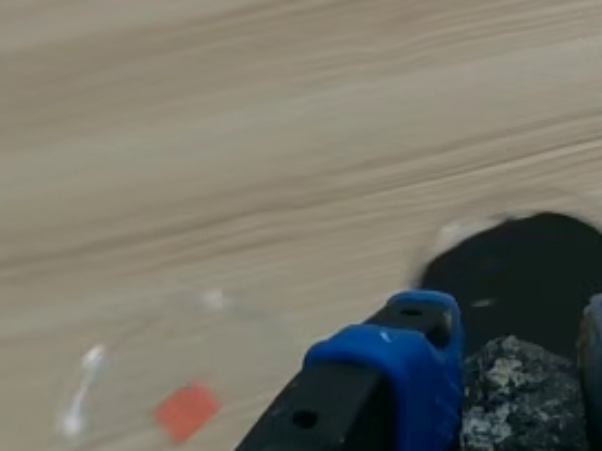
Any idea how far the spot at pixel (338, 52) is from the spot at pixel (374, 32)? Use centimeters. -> 2.0 centimeters
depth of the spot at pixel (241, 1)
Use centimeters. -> 46.9 centimeters
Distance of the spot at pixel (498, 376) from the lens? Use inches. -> 5.6 inches
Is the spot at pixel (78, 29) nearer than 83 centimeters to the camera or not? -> Yes
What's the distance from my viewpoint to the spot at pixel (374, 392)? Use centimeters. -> 11.0 centimeters
